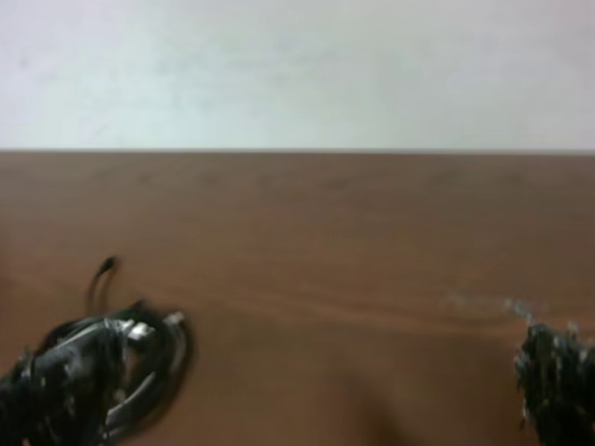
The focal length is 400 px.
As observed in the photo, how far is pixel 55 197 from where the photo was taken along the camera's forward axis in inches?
24.72

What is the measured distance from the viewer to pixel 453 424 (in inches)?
10.03

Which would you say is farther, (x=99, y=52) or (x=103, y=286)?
(x=99, y=52)

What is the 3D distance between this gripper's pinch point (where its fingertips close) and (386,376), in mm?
221

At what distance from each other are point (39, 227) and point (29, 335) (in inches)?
8.73

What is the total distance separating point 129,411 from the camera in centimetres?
28.2

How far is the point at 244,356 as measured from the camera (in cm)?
32.6

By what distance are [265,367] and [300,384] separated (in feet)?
0.11

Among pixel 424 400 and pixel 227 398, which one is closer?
pixel 424 400

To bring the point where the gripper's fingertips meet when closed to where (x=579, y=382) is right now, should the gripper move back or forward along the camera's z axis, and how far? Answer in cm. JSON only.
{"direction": "back", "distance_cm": 2.3}

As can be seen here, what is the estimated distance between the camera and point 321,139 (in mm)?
635

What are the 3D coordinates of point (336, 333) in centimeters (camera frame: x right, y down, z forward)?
(3.3, 9.1, 33.0)

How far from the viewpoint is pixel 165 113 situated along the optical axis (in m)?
0.69

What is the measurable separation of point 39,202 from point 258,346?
48.2 cm

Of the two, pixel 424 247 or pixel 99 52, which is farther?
pixel 99 52

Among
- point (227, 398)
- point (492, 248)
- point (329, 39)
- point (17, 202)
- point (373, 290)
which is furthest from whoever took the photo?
point (17, 202)

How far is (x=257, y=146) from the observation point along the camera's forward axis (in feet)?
2.22

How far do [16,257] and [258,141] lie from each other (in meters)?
0.37

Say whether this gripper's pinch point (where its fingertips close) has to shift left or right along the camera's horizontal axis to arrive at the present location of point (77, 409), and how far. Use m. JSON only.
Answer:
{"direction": "left", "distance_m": 0.048}

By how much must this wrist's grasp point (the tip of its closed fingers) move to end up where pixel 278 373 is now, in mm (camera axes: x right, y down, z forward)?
(-17, 81, 213)

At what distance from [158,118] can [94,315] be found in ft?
1.35

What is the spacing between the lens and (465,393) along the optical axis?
27.1 cm

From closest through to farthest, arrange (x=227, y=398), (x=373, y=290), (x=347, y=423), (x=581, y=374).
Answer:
(x=581, y=374) → (x=347, y=423) → (x=227, y=398) → (x=373, y=290)

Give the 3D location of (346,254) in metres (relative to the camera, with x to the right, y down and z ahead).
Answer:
(0.051, 0.032, 0.413)

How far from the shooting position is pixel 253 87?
0.62m

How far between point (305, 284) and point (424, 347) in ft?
0.41

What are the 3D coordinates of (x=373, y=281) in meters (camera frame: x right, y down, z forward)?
(0.072, 0.055, 0.376)
